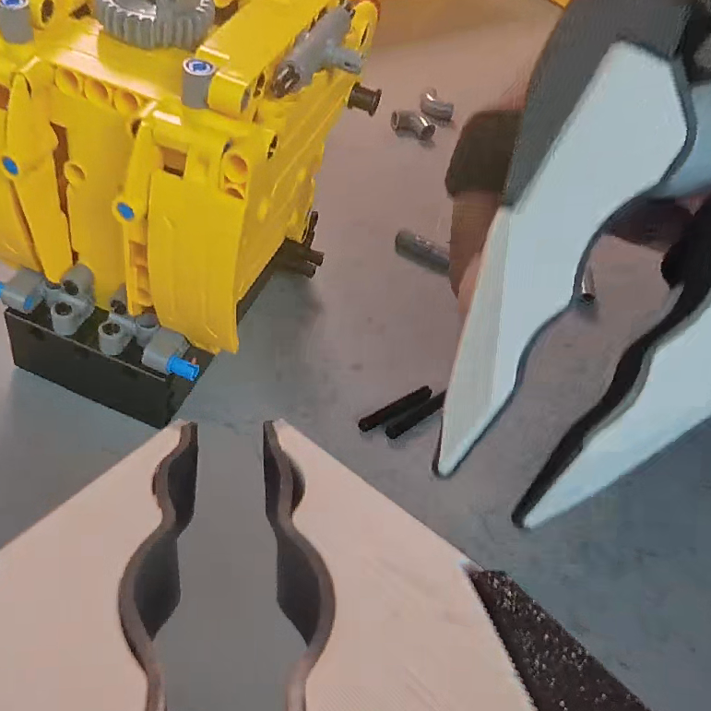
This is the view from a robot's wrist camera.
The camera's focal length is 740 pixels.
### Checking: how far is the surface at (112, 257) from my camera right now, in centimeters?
21.5 centimeters.

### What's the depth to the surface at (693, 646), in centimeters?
22.4 centimeters.

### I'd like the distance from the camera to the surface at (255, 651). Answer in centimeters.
18.9 centimeters.

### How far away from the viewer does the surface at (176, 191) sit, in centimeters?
18.0 centimeters.

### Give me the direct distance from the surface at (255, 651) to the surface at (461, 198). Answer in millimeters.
142 millimeters.

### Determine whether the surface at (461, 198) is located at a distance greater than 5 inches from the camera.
Yes.

